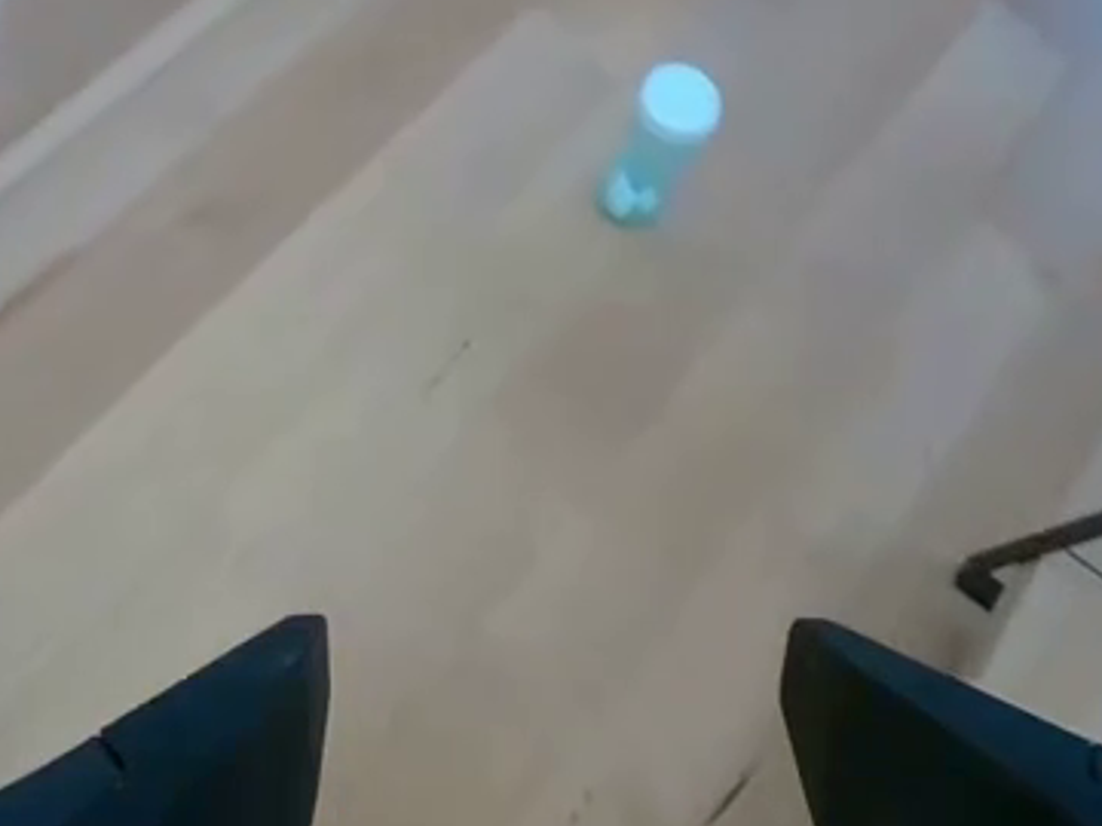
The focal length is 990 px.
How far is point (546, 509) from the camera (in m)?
0.343
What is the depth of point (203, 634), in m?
0.316
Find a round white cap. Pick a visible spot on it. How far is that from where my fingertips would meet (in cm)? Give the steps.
Where the fingertips would meet: pixel (556, 678), depth ≈ 11.0 cm
Round white cap: pixel (678, 93), depth ≈ 32.2 cm
Forward = object depth − fingertip depth = 32.2 − 11.0 = 21.2 cm
Right of the fingertips ≈ 5.9 cm
Down from the fingertips ≈ -15.3 cm
Straight-line distance = √(forward² + right² + down²) = √(21.2² + 5.9² + (-15.3)²) = 26.8 cm
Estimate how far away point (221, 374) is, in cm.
33.9
